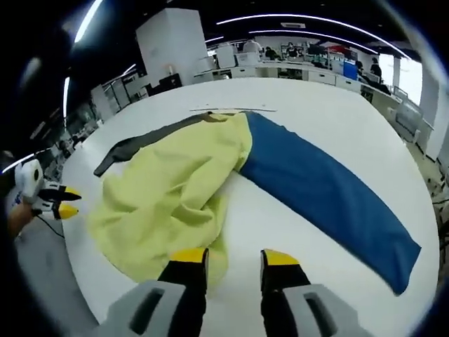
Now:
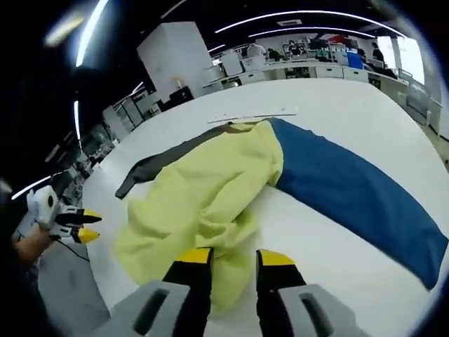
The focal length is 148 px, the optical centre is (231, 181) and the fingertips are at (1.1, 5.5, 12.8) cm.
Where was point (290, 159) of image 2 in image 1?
[257, 148]
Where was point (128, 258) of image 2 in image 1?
[99, 230]
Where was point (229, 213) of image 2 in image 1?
[200, 195]
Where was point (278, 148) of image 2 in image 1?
[249, 138]
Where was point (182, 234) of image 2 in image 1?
[154, 212]
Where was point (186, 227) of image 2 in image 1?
[159, 205]
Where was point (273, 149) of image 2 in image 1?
[243, 138]
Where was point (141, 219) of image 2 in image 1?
[115, 195]
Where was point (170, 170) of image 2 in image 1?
[147, 151]
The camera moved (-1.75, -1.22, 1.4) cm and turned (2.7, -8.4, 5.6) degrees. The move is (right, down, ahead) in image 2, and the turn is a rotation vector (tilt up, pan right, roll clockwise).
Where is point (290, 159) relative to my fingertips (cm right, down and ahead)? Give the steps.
Match in image 1: (257, 148)
Lens distortion: too large to triangulate
Depth ≈ 21.2 cm
Right of the camera ≈ 8.9 cm
Down from the camera ≈ -3.4 cm
Offset = (right, down, depth) - fingertips = (8.9, -3.4, 21.2) - (1.1, 5.5, 12.8) = (7.8, -8.9, 8.4) cm
Between the fingers? no
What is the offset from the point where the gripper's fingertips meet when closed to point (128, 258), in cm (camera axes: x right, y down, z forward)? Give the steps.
Match in image 1: (99, 230)
Lens distortion: too large to triangulate
Depth ≈ 17.0 cm
Right of the camera ≈ -16.6 cm
Down from the camera ≈ 12.3 cm
Offset = (right, down, depth) - fingertips = (-16.6, 12.3, 17.0) - (1.1, 5.5, 12.8) = (-17.7, 6.8, 4.2) cm
Between the fingers? no
